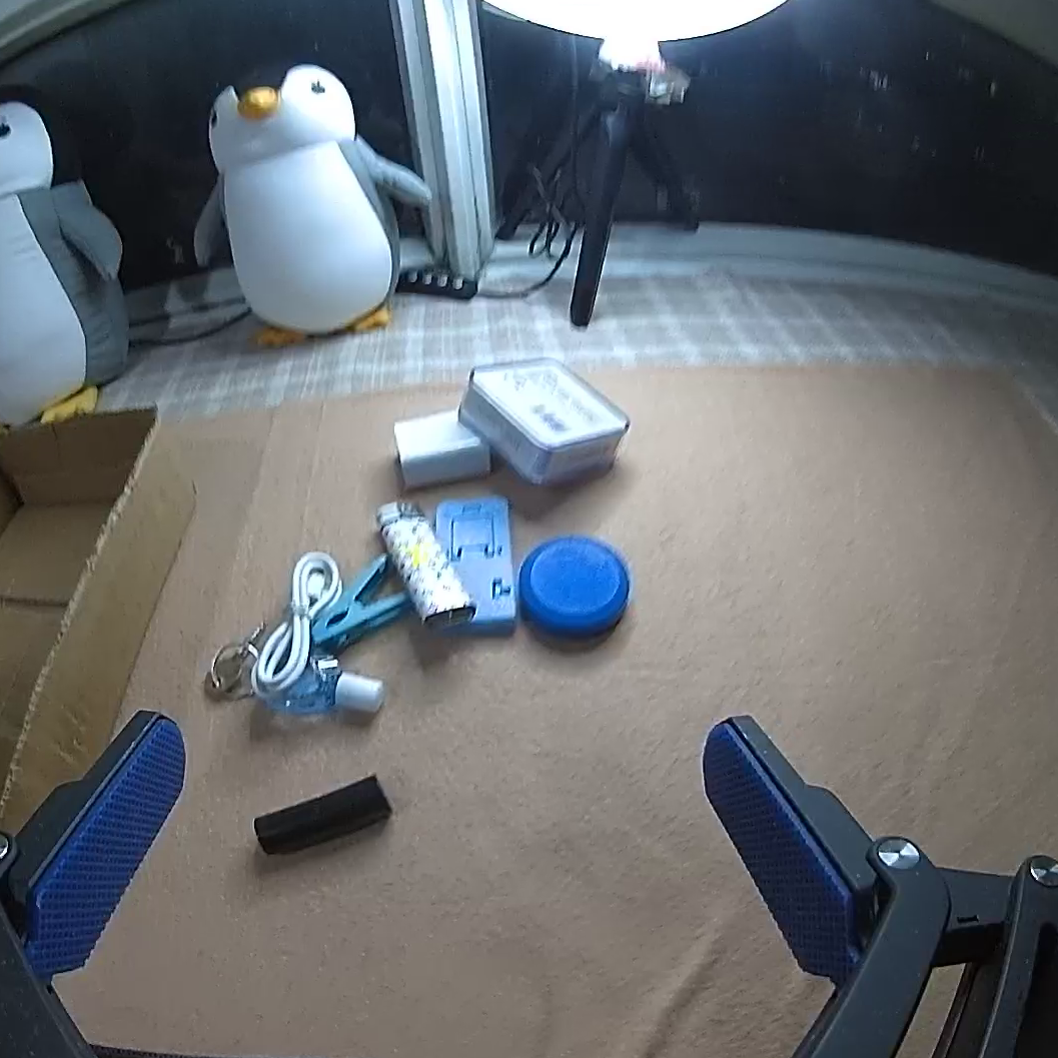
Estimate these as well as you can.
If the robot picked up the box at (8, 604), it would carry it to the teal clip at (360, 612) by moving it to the right in the frame.
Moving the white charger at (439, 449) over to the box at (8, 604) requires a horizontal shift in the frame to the left.
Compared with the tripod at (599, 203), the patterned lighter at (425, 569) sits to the left in the photo.
